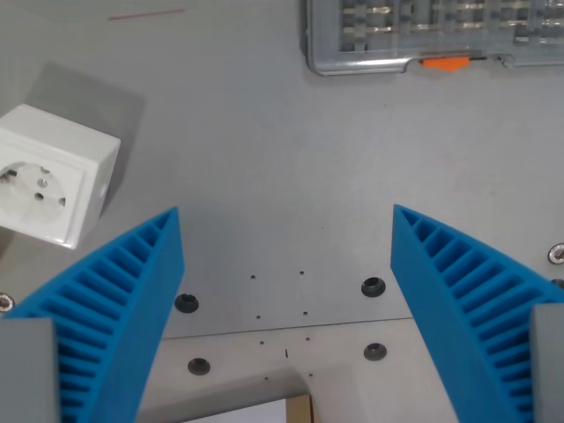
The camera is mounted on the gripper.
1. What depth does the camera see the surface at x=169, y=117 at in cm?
Approximately 33.6 centimeters.
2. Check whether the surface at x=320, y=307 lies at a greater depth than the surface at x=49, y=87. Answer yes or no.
Yes
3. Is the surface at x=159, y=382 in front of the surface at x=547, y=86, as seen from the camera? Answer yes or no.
No
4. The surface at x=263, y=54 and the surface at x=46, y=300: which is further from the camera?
The surface at x=263, y=54.
